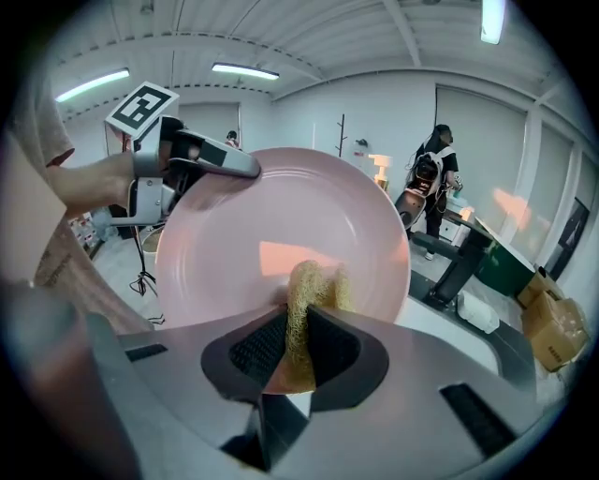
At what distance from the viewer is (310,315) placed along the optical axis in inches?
3.29

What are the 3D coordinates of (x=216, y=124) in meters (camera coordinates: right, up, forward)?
(-2.121, 2.914, 2.789)

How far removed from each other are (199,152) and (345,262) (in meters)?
0.19

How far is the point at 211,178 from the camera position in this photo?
0.15 m

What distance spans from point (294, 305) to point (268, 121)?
4838mm

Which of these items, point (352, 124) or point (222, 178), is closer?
point (222, 178)

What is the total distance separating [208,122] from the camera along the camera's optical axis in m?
2.64

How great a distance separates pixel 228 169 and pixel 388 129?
286.1 cm

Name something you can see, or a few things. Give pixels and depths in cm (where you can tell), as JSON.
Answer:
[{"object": "plate", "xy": [243, 226]}, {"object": "sponge", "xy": [311, 287], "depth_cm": 9.6}]

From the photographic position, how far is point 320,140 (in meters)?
2.77

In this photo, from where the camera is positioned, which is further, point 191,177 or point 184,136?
point 191,177

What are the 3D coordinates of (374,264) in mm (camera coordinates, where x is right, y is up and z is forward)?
(74, -28, 127)

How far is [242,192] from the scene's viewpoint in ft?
0.58

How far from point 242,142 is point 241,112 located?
0.87m

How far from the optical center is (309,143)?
9.847 ft

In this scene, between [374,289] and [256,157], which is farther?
[256,157]

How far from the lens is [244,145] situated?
346.1cm

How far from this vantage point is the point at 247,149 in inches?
139.93
